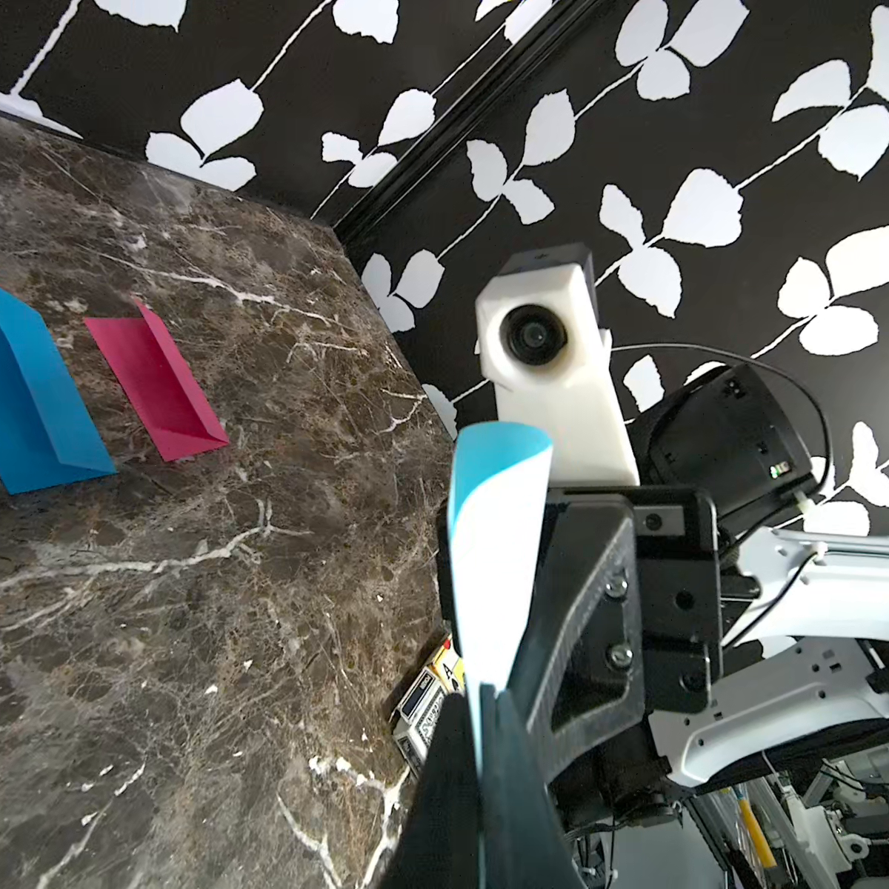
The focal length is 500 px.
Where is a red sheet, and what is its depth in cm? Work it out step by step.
Position in the image: (155, 393)
Edge pixels: (121, 319), (199, 453)
Size in pixels = √((199 − 121)² + (453 − 319)²) = 155 px
Physical size ≈ 11.9 cm
Depth = focal length × physical size ÷ size in pixels = 500 × 11.9 ÷ 155 = 38.4 cm
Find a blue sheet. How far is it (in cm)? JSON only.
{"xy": [20, 384], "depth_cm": 31.1}
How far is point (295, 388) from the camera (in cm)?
53.1
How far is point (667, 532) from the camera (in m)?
0.168
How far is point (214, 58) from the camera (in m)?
0.497
